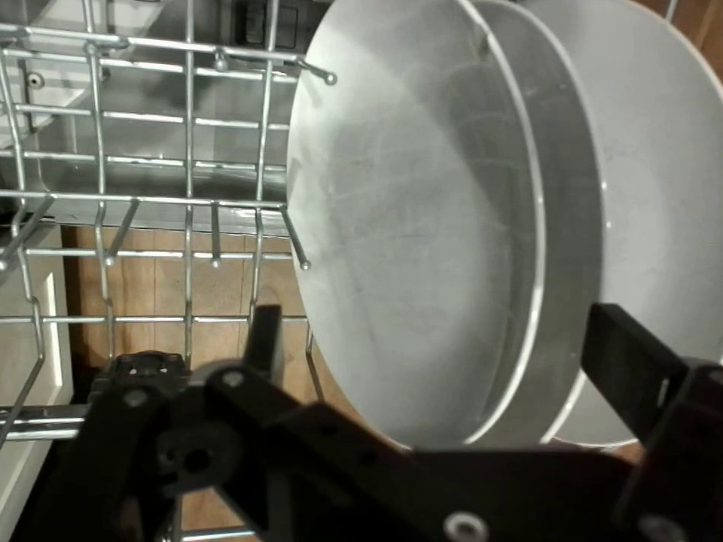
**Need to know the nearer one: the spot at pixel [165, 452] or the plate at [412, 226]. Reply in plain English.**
The spot at pixel [165, 452] and the plate at [412, 226] differ in depth, and the closer of them is the spot at pixel [165, 452].

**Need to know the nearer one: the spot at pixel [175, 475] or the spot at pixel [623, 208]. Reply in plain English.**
The spot at pixel [175, 475] and the spot at pixel [623, 208] differ in depth, and the closer of them is the spot at pixel [175, 475].

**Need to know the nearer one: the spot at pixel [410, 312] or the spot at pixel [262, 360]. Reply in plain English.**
The spot at pixel [410, 312] and the spot at pixel [262, 360] differ in depth, and the closer of them is the spot at pixel [262, 360].

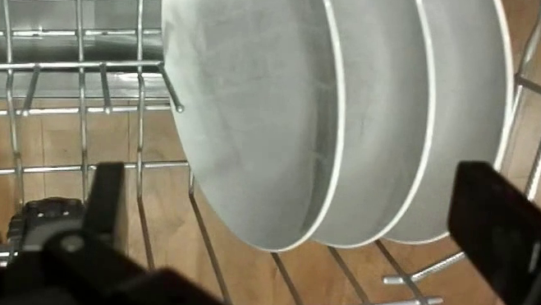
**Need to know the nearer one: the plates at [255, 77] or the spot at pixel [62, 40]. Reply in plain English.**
The plates at [255, 77] and the spot at pixel [62, 40] differ in depth, and the closer of them is the plates at [255, 77].

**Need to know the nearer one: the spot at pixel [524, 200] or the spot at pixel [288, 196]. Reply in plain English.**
The spot at pixel [524, 200] and the spot at pixel [288, 196] differ in depth, and the closer of them is the spot at pixel [524, 200].

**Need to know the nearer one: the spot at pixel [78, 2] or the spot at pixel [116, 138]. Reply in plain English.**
The spot at pixel [78, 2] and the spot at pixel [116, 138] differ in depth, and the closer of them is the spot at pixel [78, 2].

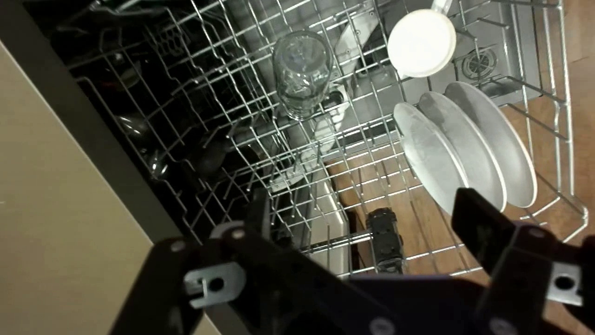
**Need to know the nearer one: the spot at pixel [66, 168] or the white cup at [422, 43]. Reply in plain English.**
The spot at pixel [66, 168] and the white cup at [422, 43] differ in depth, and the closer of them is the spot at pixel [66, 168].

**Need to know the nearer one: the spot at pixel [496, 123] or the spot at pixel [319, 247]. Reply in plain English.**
The spot at pixel [496, 123] and the spot at pixel [319, 247] differ in depth, and the closer of them is the spot at pixel [496, 123].

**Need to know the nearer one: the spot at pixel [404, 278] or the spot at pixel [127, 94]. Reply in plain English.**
The spot at pixel [404, 278] and the spot at pixel [127, 94] differ in depth, and the closer of them is the spot at pixel [404, 278].

